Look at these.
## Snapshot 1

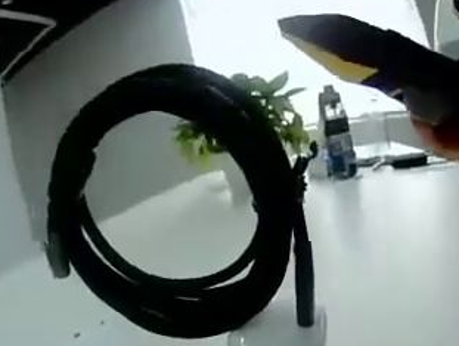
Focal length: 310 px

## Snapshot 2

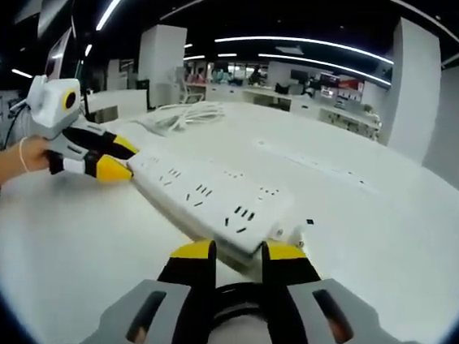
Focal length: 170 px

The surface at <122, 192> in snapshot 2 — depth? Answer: Somewhere near 0.19m.
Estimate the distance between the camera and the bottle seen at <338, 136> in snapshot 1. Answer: About 0.77m.
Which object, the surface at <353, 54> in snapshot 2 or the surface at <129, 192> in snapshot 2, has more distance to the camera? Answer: The farther one is the surface at <353, 54> in snapshot 2.
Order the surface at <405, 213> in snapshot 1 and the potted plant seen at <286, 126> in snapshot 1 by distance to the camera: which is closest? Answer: the surface at <405, 213> in snapshot 1
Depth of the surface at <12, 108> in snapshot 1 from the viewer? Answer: Maybe 2.95m.
